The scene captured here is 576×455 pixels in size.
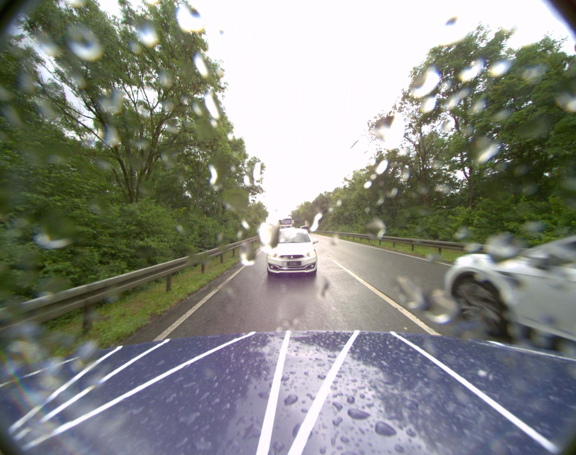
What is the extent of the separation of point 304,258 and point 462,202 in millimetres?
19099

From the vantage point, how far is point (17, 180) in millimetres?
4359

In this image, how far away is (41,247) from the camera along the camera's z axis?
13.0 feet

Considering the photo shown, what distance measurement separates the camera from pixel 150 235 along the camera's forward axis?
6.84m

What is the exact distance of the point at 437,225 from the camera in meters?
13.2

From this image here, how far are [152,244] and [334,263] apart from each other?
6969mm

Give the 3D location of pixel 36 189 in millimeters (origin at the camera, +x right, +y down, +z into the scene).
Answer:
(-5595, -897, 4474)

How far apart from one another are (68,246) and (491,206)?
15130 mm

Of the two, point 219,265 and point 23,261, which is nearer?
point 23,261

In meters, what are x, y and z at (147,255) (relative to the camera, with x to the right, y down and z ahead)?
(-4.41, 0.79, 6.28)

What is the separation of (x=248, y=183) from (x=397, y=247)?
50.2 feet

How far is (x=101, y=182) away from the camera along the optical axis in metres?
6.80

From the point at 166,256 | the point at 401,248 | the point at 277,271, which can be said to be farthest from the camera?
the point at 401,248

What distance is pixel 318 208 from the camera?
55.7 m

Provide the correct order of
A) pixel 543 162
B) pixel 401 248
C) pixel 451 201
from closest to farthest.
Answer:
pixel 543 162 < pixel 401 248 < pixel 451 201

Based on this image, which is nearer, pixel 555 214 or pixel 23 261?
pixel 23 261

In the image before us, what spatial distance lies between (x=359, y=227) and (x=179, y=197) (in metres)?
18.2

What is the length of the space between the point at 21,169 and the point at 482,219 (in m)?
16.0

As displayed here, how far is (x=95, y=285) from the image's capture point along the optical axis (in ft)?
14.8

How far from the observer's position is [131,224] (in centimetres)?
670

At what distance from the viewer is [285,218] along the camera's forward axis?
36344 mm

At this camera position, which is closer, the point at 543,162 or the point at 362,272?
the point at 362,272

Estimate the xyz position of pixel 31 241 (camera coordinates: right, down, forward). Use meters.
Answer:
(-5.31, 0.24, 4.16)
